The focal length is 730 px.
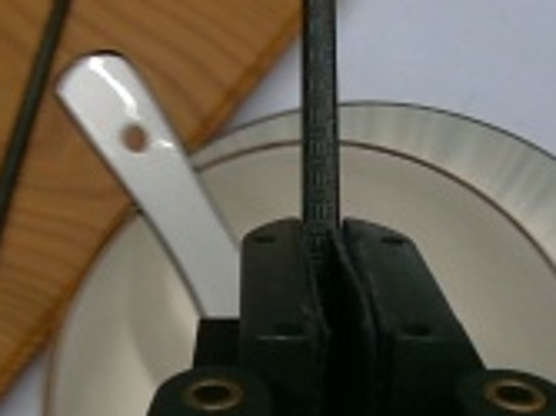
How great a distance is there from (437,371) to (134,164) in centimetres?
9.5

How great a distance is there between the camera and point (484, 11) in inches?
11.09

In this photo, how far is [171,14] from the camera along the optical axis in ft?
0.88

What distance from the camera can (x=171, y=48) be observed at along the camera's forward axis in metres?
0.26

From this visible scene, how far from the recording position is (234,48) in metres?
0.26

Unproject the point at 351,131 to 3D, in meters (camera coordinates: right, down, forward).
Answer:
(0.022, -0.023, 0.225)

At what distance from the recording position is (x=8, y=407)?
0.674 feet

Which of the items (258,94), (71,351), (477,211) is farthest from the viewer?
(258,94)

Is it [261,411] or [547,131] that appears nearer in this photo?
[261,411]

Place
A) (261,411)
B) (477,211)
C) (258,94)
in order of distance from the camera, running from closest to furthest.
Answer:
(261,411), (477,211), (258,94)

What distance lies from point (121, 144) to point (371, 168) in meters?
0.06

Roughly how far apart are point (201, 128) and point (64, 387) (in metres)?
0.12

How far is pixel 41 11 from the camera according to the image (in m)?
0.26

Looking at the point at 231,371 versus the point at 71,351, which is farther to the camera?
the point at 71,351

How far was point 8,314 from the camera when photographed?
0.22 metres

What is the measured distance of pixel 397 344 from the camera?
7.5 centimetres

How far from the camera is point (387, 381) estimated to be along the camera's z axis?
76mm

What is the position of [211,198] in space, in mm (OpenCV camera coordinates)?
(-15, -2, 161)

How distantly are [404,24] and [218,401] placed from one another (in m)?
0.23

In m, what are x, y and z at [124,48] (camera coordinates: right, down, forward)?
(-0.055, -0.056, 0.260)

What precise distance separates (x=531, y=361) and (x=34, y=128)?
0.564 ft

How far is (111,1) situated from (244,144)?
0.311ft
